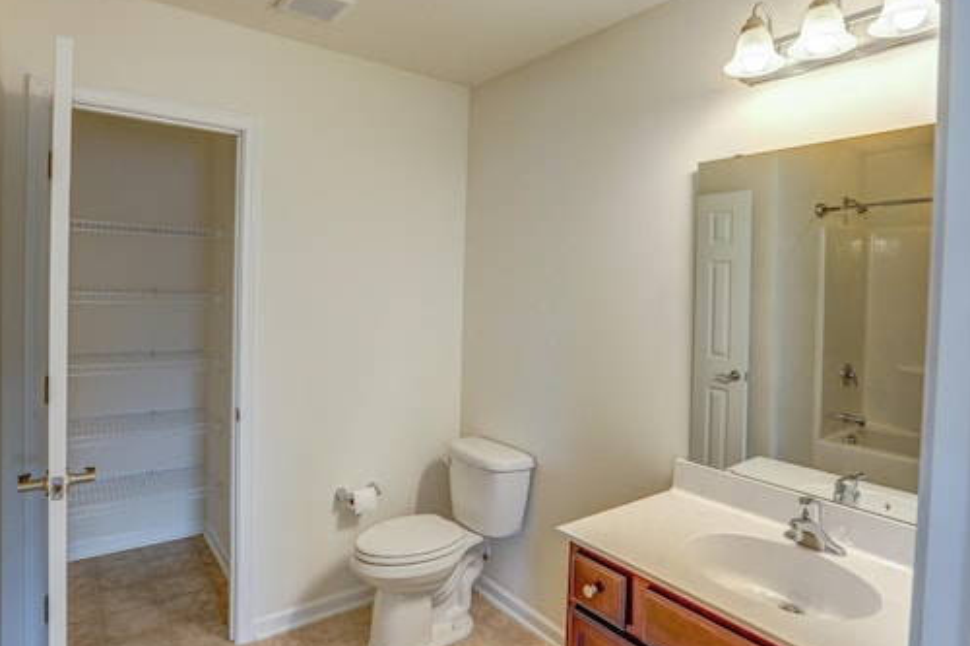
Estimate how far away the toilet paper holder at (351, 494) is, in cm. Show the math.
Edge pixels: (334, 498), (381, 490)
Actual size ≈ 20.7 cm
Apparent size = √((381 - 334)² + (498 - 490)²) = 48 px
Focal length ≈ 610 px
Distance from the camera = focal length · actual size / apparent size = 610 · 20.7 / 48 = 263.1 cm
